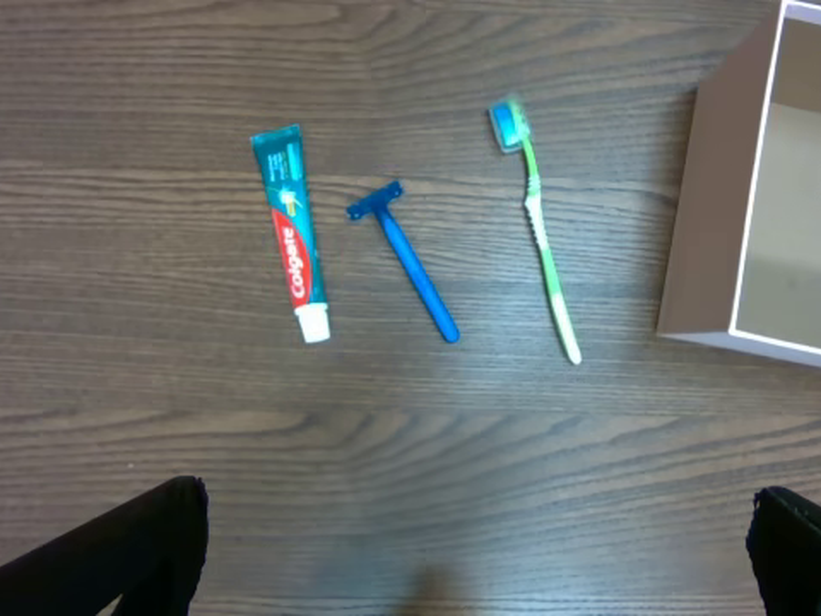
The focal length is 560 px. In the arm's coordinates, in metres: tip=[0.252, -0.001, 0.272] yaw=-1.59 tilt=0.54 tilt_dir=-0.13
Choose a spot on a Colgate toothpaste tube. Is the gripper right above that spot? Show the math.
Colgate toothpaste tube: at (277, 146)
Spot straight below the gripper: (450, 390)
Offset right in the picture: about -0.119 m
Offset up in the picture: about 0.162 m
Picture right, in the arm's axes = (cos(yaw), sin(yaw)) = (cos(-1.59), sin(-1.59)) = (-0.019, -1.000)
Picture up, in the arm's axes = (-sin(yaw), cos(yaw)) = (1.000, -0.019)
Move = offset right * picture right + offset up * picture up = -0.119 * (-0.019, -1.000) + 0.162 * (1.000, -0.019) = (0.164, 0.116) m
Target = tip + move = (0.252, -0.001) + (0.164, 0.116) = (0.416, 0.115) m
Length of the move = sqrt(0.164^2 + 0.116^2) = 0.201 m
Lined up (within 0.02 m)? 0.201 >= 0.02, so no
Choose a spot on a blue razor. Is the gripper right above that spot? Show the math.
Blue razor: at (375, 202)
Spot straight below the gripper: (450, 390)
Offset right in the picture: about -0.052 m
Offset up in the picture: about 0.125 m
Picture right, in the arm's axes = (cos(yaw), sin(yaw)) = (cos(-1.59), sin(-1.59)) = (-0.019, -1.000)
Picture up, in the arm's axes = (-sin(yaw), cos(yaw)) = (1.000, -0.019)
Move = offset right * picture right + offset up * picture up = -0.052 * (-0.019, -1.000) + 0.125 * (1.000, -0.019) = (0.126, 0.050) m
Target = tip + move = (0.252, -0.001) + (0.126, 0.050) = (0.378, 0.049) m
Length of the move = sqrt(0.126^2 + 0.050^2) = 0.136 m
Lined up (within 0.02 m)? 0.136 >= 0.02, so no
